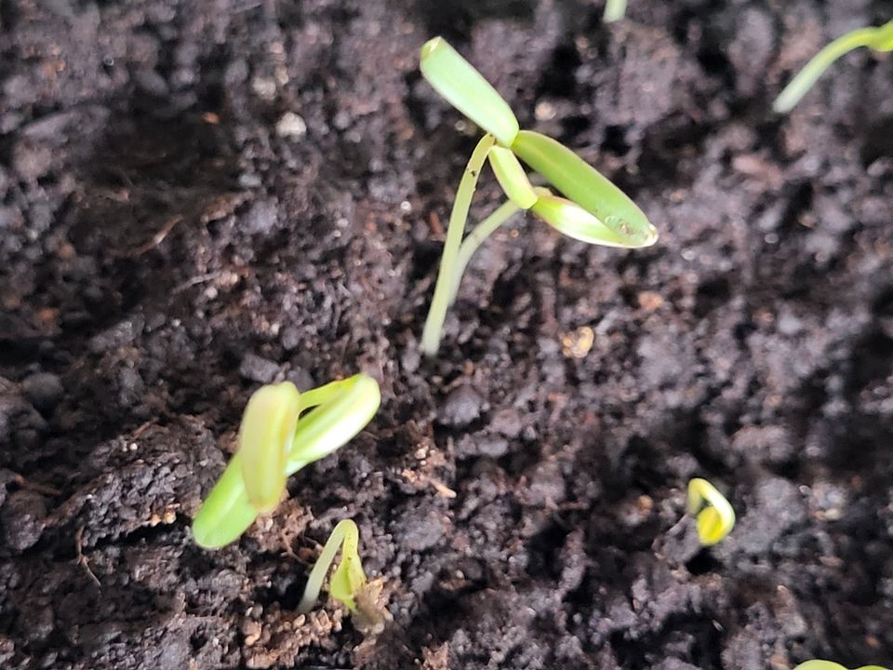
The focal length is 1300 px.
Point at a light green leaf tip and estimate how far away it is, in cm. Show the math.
Location: (467, 90)
Edges: (423, 46), (514, 137)
Apparent size = √((514 - 423)² + (137 - 46)²) = 129 px
True size ≈ 1.4 cm
Depth = focal length × true size / apparent size = 1300 × 1.4 / 129 = 14.1 cm
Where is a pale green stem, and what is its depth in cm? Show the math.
Location: (453, 247)
Edges: (427, 355), (485, 135)
Apparent size = √((485 - 427)² + (355 - 135)²) = 228 px
True size ≈ 2.8 cm
Depth = focal length × true size / apparent size = 1300 × 2.8 / 228 = 16.0 cm
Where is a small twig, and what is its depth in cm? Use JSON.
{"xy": [83, 556], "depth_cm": 14.8}
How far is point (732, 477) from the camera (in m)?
0.170
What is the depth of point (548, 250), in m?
0.183
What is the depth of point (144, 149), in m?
0.184
